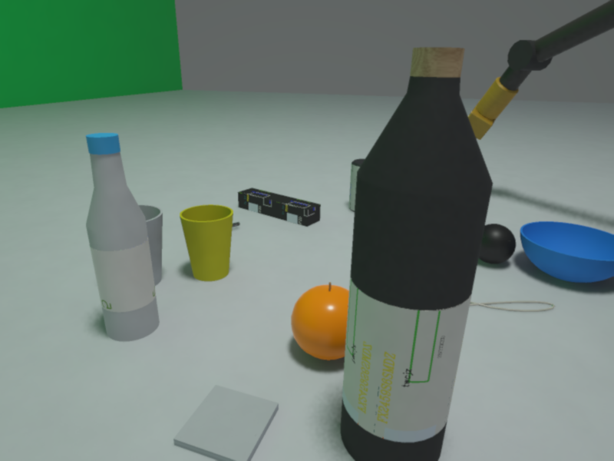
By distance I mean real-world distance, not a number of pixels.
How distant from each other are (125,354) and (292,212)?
45.3 centimetres

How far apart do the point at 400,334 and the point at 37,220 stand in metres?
0.832

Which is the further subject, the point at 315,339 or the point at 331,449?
the point at 315,339

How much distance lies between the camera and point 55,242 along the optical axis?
0.731 m

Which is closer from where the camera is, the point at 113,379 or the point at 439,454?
the point at 439,454

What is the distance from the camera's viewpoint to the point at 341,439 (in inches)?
13.94

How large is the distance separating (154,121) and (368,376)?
7.586 ft

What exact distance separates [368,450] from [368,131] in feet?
6.293

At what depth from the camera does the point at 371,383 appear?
29.8cm

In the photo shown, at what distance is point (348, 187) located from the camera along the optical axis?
3.625ft

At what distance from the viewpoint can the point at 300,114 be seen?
9.118ft

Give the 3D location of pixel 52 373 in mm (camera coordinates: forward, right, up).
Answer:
(424, -264, -148)

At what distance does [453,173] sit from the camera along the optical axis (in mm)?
237

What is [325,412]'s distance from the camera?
0.382 m

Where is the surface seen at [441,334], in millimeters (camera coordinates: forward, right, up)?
(273, 90, -69)

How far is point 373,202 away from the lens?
0.256m

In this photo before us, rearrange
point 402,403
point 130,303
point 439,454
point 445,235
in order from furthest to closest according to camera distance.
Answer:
point 130,303 > point 439,454 > point 402,403 > point 445,235
